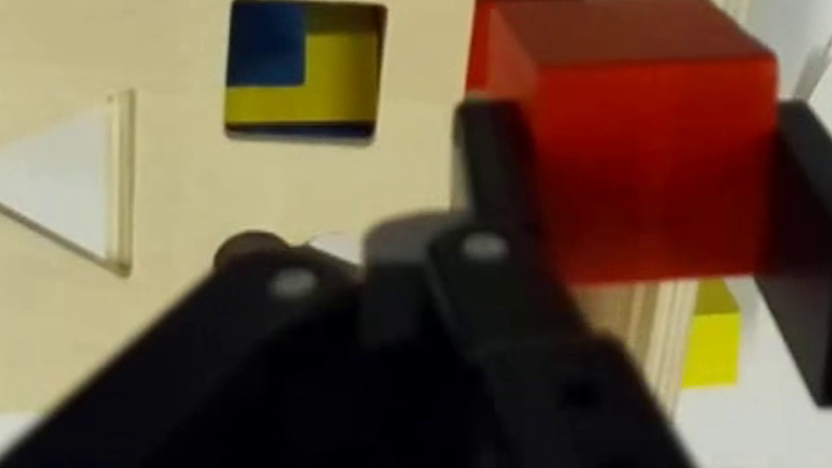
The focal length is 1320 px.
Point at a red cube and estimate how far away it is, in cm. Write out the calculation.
Pixel: (657, 164)
Endpoints: (531, 145), (774, 132)
Span in pixels = sqrt((774 - 531)^2 + (145 - 132)^2) = 243 px
True span ≈ 3.0 cm
Depth = focal length * true span / span in pixels = 1320 * 3.0 / 243 = 16.3 cm
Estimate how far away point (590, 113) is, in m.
0.154
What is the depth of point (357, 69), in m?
0.392
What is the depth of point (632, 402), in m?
0.096
